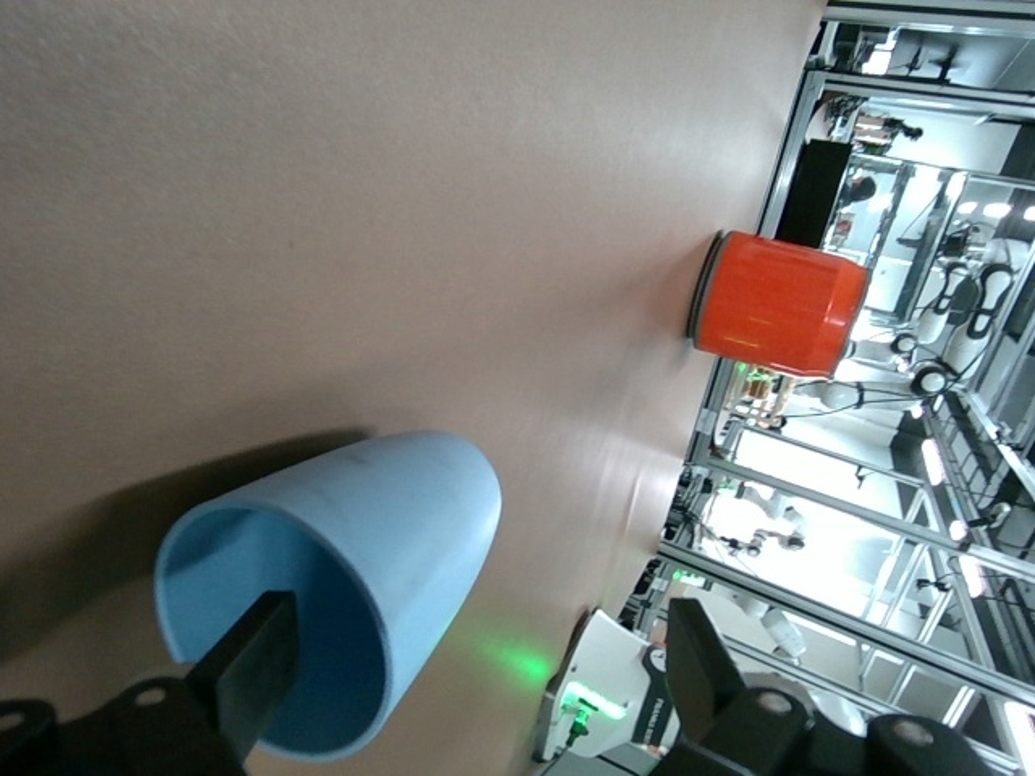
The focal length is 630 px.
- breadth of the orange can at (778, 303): 19.2 cm
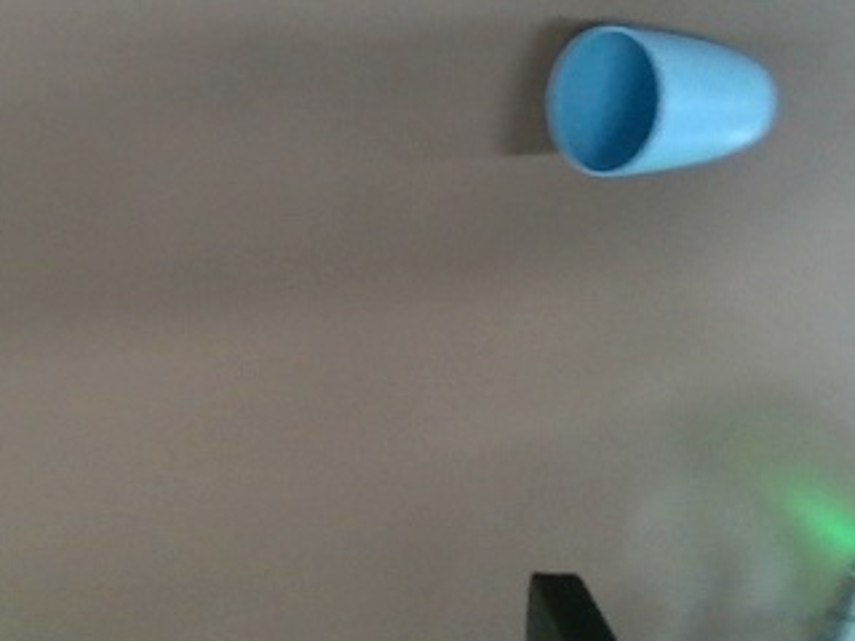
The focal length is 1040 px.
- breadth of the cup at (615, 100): 6.9 cm
